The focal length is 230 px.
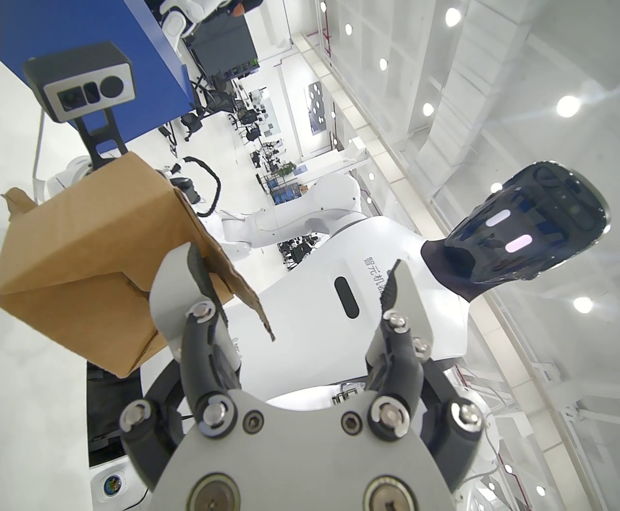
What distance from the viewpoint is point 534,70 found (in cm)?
281.2

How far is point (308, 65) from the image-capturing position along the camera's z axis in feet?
19.804

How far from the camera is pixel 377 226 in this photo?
1.395 feet

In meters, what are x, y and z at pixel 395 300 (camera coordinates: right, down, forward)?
(0.039, 0.016, 0.096)

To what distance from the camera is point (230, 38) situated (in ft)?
13.867

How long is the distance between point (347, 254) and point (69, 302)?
0.347m

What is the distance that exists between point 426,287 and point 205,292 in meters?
0.354

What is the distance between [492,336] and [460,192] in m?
2.811

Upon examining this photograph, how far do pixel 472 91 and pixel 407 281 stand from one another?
16.175 ft

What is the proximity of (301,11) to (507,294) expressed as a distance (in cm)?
796.1

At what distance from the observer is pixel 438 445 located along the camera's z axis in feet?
0.202

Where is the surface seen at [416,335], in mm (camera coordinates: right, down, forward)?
(42, 27, 85)

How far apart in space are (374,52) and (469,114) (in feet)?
8.170

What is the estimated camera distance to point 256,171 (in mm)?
6357

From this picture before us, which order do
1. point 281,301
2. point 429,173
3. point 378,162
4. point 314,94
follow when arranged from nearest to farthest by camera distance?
point 281,301 < point 429,173 < point 378,162 < point 314,94

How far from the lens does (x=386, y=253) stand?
37.4 cm

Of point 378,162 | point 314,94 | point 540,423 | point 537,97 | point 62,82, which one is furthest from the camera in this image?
point 314,94

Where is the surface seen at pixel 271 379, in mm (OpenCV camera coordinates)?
(-54, 213, 414)

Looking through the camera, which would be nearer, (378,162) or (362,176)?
(378,162)

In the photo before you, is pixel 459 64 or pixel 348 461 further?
pixel 459 64

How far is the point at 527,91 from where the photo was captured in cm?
300.2

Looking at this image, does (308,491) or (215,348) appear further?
(215,348)

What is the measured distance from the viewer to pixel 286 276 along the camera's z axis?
46.6 cm
